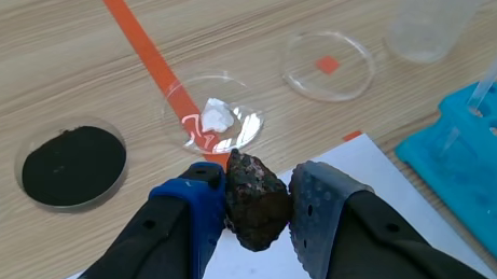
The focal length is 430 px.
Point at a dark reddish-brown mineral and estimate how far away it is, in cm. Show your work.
Pixel: (258, 200)
Edges: (258, 158), (258, 250)
Apparent size = 250 − 158 = 92 px
Actual size ≈ 3.1 cm
Depth = focal length × actual size / apparent size = 430 × 3.1 / 92 = 14.5 cm
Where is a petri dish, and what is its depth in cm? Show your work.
Pixel: (326, 66)
Edges: (280, 66), (374, 66)
Apparent size = 374 − 280 = 94 px
Actual size ≈ 9.3 cm
Depth = focal length × actual size / apparent size = 430 × 9.3 / 94 = 42.5 cm
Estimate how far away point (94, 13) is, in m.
0.448
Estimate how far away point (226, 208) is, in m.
0.143
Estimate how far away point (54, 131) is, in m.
0.365
